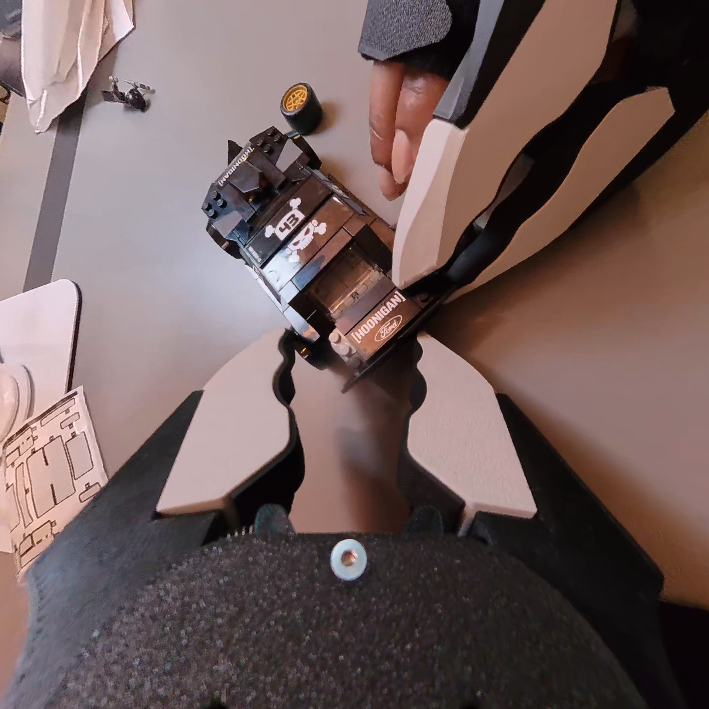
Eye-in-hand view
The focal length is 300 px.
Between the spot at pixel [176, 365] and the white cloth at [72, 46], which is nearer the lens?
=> It's the spot at pixel [176, 365].
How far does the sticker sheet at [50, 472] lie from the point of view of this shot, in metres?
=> It's 0.22 metres away.
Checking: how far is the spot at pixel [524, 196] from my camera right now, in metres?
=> It's about 0.11 metres away.
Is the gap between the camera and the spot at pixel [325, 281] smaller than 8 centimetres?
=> No.
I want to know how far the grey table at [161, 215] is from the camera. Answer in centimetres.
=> 24 centimetres.
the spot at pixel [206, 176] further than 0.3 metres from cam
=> No.
